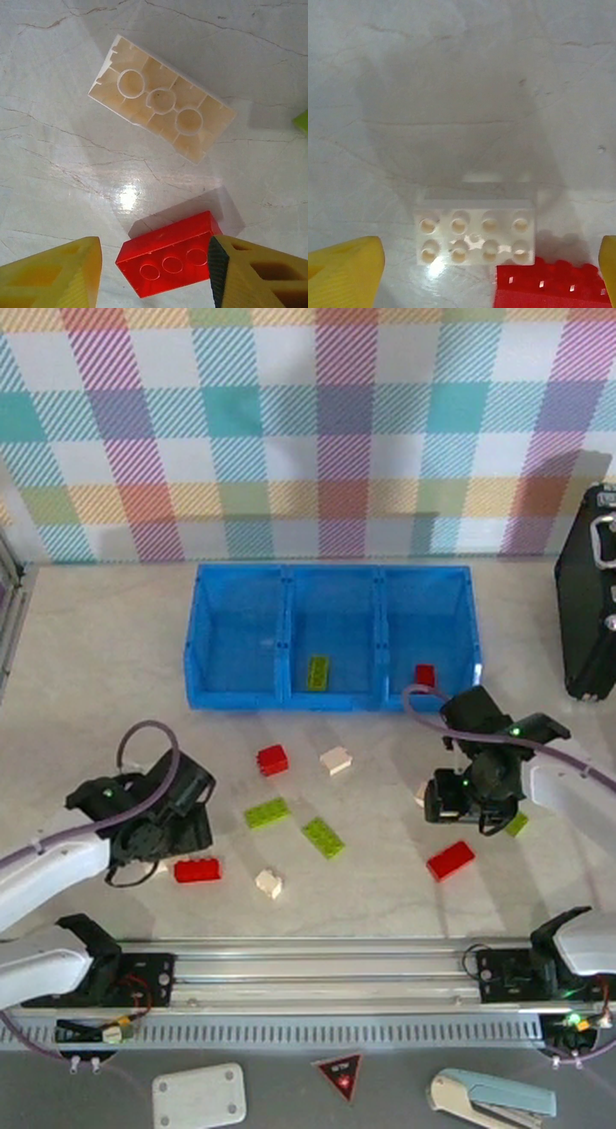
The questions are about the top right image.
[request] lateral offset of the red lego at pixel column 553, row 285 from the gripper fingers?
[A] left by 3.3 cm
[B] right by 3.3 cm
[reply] [B] right by 3.3 cm
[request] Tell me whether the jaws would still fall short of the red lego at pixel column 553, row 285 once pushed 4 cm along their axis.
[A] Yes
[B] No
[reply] [B] No
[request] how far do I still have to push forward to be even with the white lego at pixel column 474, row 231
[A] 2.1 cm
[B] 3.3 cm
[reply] [B] 3.3 cm
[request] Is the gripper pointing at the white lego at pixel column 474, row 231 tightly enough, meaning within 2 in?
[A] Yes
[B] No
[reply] [A] Yes
